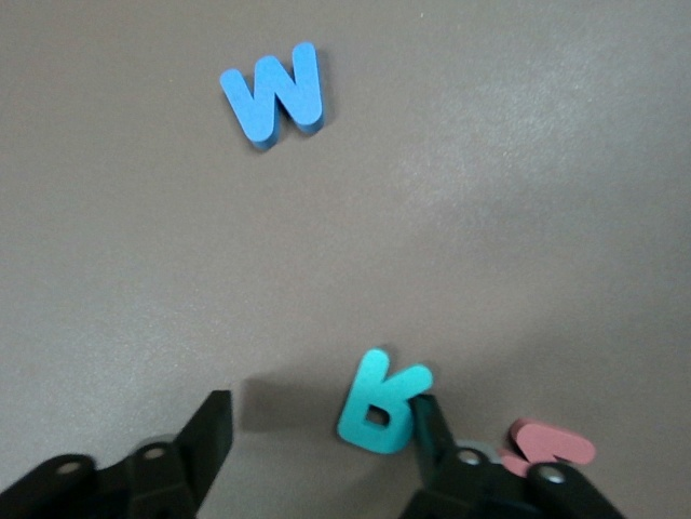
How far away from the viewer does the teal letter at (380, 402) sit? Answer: 14.5 centimeters
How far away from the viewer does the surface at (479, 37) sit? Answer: 15.6 centimeters
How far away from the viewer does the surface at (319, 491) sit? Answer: 15.3 centimeters
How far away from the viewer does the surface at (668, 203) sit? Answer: 14.6 centimeters
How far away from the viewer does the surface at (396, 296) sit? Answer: 15.4 centimeters
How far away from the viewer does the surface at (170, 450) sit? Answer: 11.4 centimeters
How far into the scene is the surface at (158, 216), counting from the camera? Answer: 16.5 centimeters
